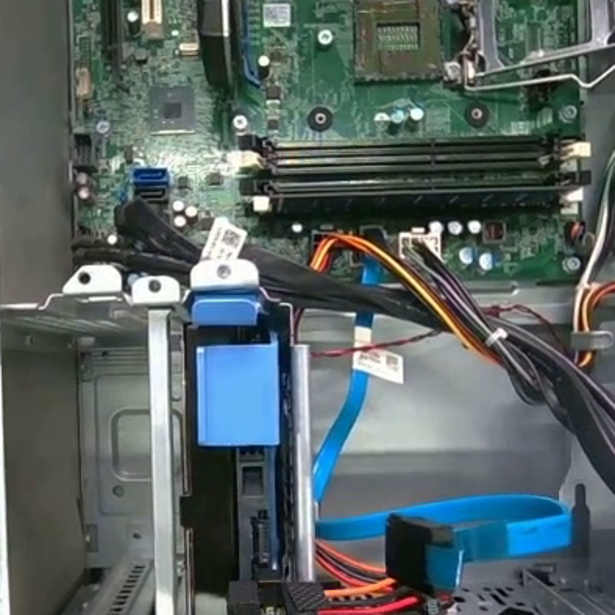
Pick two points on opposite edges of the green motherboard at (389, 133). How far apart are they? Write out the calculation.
Real span: about 24.0 cm
Opposite edges: (74, 125), (581, 138)
Span in pixels = sqrt((581 - 74)^2 + (138 - 125)^2) = 507 px
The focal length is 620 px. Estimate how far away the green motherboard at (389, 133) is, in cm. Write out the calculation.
Depth = focal length * real span / span in pixels = 620 * 24.0 / 507 = 29.3 cm
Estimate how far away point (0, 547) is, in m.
0.153
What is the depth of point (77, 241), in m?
0.284
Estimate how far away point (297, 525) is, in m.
0.172
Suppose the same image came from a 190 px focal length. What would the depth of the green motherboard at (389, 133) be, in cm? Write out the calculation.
Depth = focal length * real span / span in pixels = 190 * 24.0 / 507 = 9.0 cm
